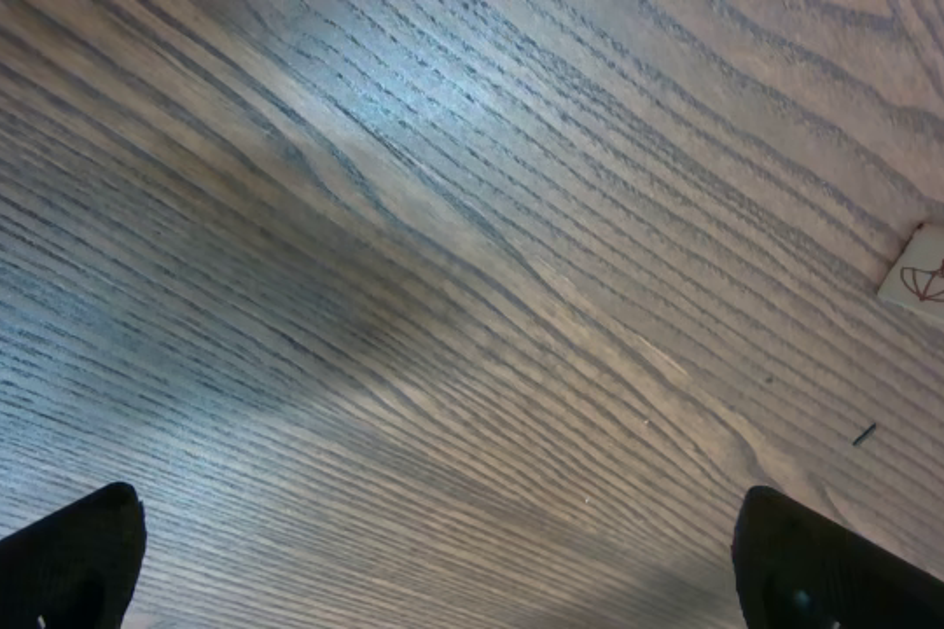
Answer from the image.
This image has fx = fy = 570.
Tell me the distance from the camera to the umbrella-marked block. (Unit: cm) 19.9 centimeters
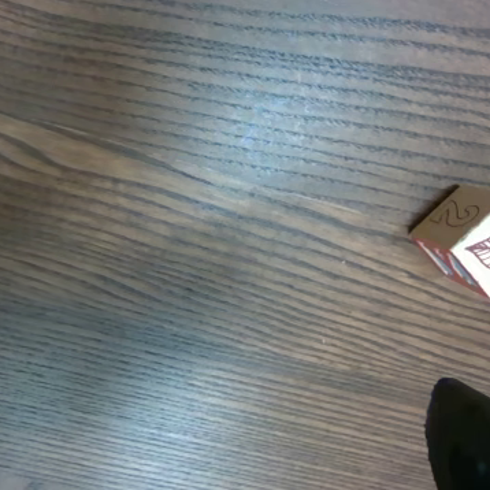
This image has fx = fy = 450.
Tell me the distance from the camera to the white-faced block at (482, 238). (Unit: cm) 16.4 centimeters
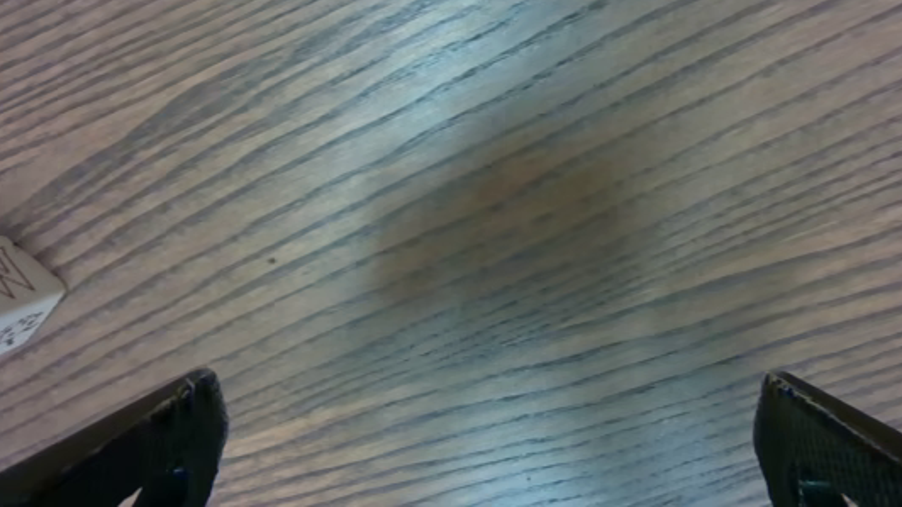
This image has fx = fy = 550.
Tell me the distance from the camera to the umbrella-marked cube at (7, 292). (Unit: cm) 17.8 centimeters
